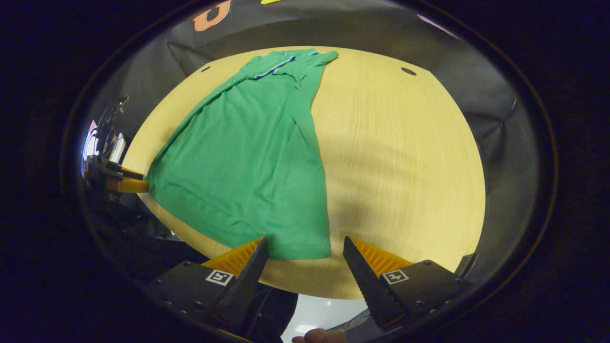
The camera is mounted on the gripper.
From where this photo was taken, how far away is the surface at [341, 276]? [centimetres] Just the number.
Answer:
13.7
Report the depth value at the surface at [213, 162]. [centimetres] Just the number.
Answer:
19.1
How far does the camera sit from the surface at [386, 247]? [centimetres] Just the number.
Answer:
14.3
The surface at [270, 72] is how far from the camera? [centimetres] Just the number.
Answer:
27.5
I want to know how far the surface at [231, 112] is from the camera. [centimetres] Just the number.
Answer:
22.6
